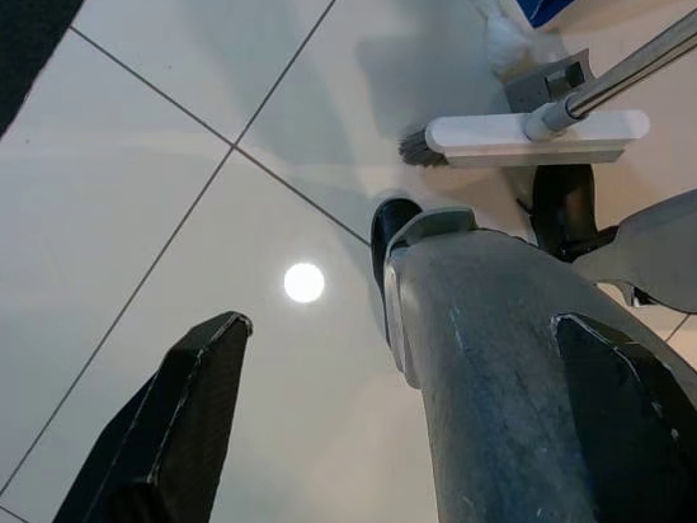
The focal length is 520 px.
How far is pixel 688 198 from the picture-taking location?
1.226 ft

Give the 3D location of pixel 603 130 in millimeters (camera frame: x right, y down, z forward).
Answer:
(243, -125, 475)

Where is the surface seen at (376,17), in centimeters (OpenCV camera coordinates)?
(3.1, -27.9, 58.0)

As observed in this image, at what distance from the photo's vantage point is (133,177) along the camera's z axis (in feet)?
2.020

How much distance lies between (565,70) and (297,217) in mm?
343

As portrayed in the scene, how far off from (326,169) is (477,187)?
183 mm

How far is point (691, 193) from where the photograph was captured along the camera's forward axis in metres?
0.374

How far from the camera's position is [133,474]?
68 millimetres

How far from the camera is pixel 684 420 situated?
0.071 metres

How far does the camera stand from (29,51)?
0.596 m

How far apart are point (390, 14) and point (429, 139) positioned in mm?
175

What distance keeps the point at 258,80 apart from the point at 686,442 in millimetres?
596

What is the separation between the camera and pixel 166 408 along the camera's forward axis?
7.7 cm

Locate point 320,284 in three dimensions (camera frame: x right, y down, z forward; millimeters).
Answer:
(-35, 28, 631)

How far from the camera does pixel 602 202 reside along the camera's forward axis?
1.995 feet

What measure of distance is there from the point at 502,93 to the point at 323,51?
21.3cm

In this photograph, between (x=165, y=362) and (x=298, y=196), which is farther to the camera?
(x=298, y=196)

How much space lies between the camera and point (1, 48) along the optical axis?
597 mm

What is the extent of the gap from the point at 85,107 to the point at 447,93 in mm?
421

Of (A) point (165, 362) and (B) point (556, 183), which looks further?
(B) point (556, 183)
